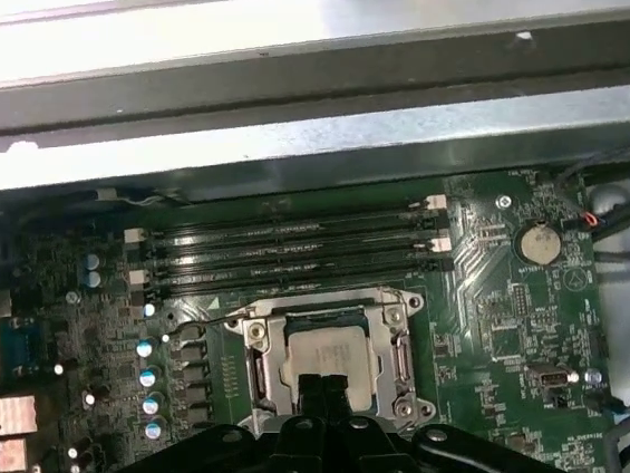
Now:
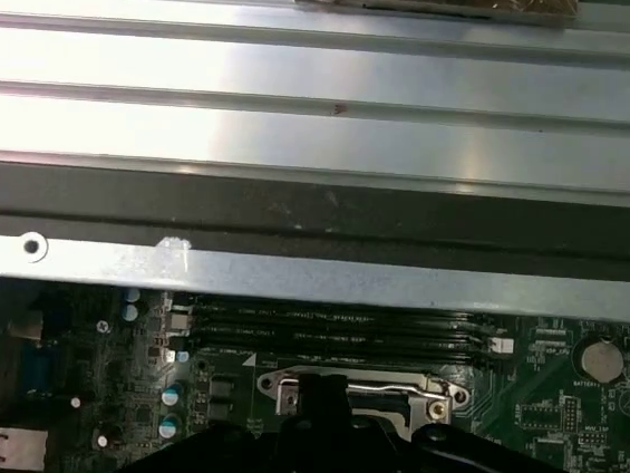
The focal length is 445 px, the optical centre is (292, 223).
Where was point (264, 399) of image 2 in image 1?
[233, 336]
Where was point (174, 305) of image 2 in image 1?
[129, 263]
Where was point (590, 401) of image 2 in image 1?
[537, 284]
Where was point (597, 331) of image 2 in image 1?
[533, 219]
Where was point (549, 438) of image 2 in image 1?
[503, 325]
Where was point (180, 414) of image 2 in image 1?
[158, 364]
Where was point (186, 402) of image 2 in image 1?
[162, 352]
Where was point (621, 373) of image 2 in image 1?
[560, 252]
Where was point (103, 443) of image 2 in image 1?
[91, 401]
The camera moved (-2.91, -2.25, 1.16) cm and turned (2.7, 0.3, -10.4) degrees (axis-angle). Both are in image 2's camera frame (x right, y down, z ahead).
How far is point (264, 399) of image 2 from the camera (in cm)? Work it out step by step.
Same point in image 1: (233, 336)
Lens distortion: small
Without the rotation = (233, 336) rotated by (-2.7, -0.3, 10.4) degrees = (208, 346)
Shift in x = 208 - 264 = -56 px
Pixels from centre = 208 - 292 = -84 px
Depth = (focal length * move right - pixels from centre * move ahead) / shift = (445 * (-2.91) - (-84) * 1.16) / (-56) = (-1294.95 - (-97.44)) / (-56) = -1197.51 / (-56) = 21.4 cm
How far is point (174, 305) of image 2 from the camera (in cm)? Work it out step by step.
Same point in image 1: (129, 263)
Lens distortion: small
Without the rotation = (129, 263) rotated by (-2.7, -0.3, 10.4) degrees = (119, 254)
Shift in x = 119 - 174 = -55 px
Pixels from centre = 119 - 292 = -173 px
Depth = (focal length * move right - pixels from centre * move ahead) / shift = (445 * (-2.91) - (-173) * 1.16) / (-55) = (-1294.95 - (-200.68)) / (-55) = -1094.27 / (-55) = 19.9 cm
